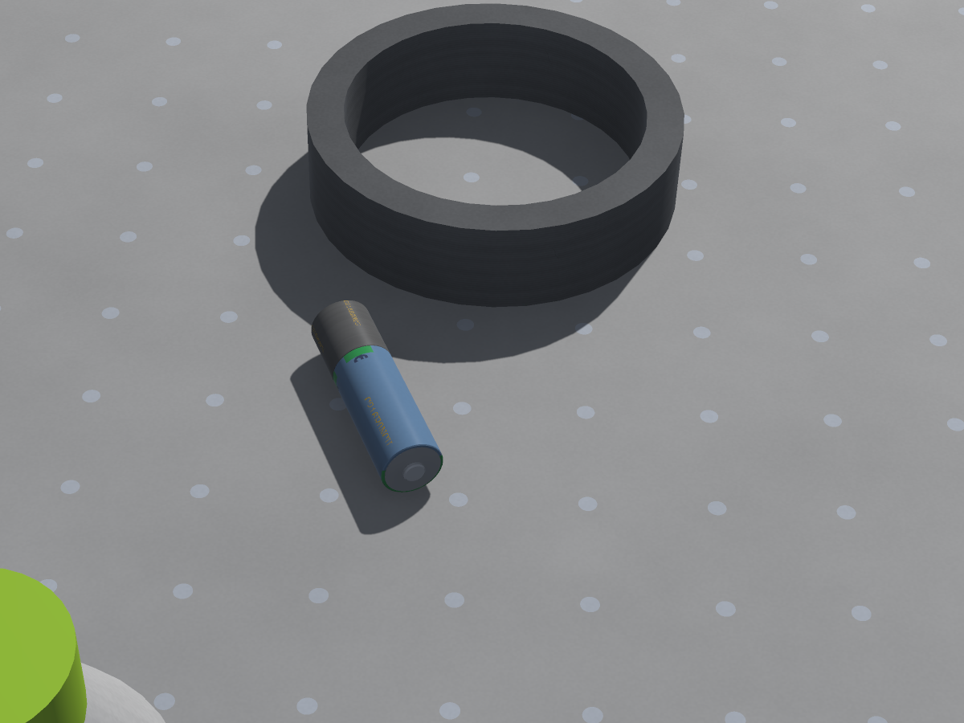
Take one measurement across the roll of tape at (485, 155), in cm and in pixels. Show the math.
True size ≈ 9.1 cm
Opposite edges: (308, 155), (680, 155)
Size in pixels = 680 - 308 = 372 px
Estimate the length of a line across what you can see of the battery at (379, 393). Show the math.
True size ≈ 1.4 cm
Opposite edges: (348, 409), (404, 381)
Size in pixels = sqrt((404 - 348)^2 + (409 - 381)^2) = 63 px
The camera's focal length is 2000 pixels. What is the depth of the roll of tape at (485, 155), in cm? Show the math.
Distance = focal length * true size / size in pixels = 2000 * 9.1 / 372 = 48.9 cm
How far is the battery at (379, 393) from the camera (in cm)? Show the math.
Distance = focal length * true size / size in pixels = 2000 * 1.4 / 63 = 44.4 cm
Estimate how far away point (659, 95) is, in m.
0.507
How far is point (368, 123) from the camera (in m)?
0.528
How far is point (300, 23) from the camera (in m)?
0.568
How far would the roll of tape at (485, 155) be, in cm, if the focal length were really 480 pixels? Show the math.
Distance = focal length * true size / size in pixels = 480 * 9.1 / 372 = 11.7 cm
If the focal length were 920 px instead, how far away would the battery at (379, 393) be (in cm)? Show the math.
Distance = focal length * true size / size in pixels = 920 * 1.4 / 63 = 20.4 cm
